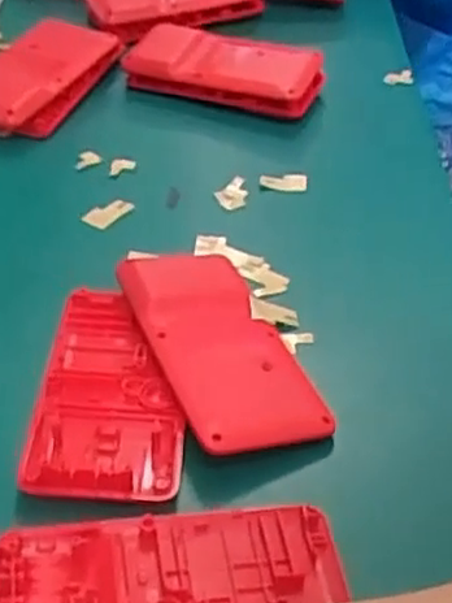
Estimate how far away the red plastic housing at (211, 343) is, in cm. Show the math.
Edges: (163, 255), (279, 447)
Real size ~ 9.8 cm
Apparent size = sqrt((279 - 163)**2 + (447 - 255)**2) = 224 px
Focal length ~ 860 px
Distance from the camera = focal length * real size / apparent size = 860 * 9.8 / 224 = 37.6 cm
